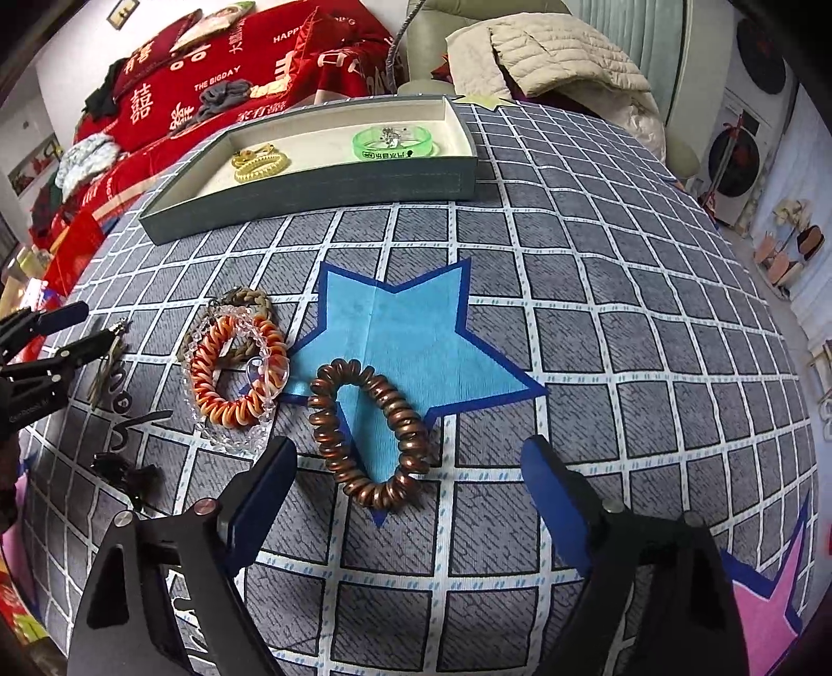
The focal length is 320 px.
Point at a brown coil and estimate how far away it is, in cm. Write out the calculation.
Location: (405, 423)
Edge pixels: (324, 364), (410, 500)
Size in pixels = √((410 - 324)² + (500 - 364)²) = 161 px
Actual size ≈ 6.0 cm
Depth = focal length · actual size / size in pixels = 320 · 6.0 / 161 = 11.9 cm
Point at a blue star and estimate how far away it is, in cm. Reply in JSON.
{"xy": [408, 332], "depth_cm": 15.0}
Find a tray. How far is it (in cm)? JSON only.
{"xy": [325, 177], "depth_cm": 18.6}
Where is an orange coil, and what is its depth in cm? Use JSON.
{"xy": [241, 412], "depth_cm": 12.2}
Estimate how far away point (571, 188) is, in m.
0.218
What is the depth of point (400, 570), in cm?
9.6
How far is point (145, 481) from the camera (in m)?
0.112
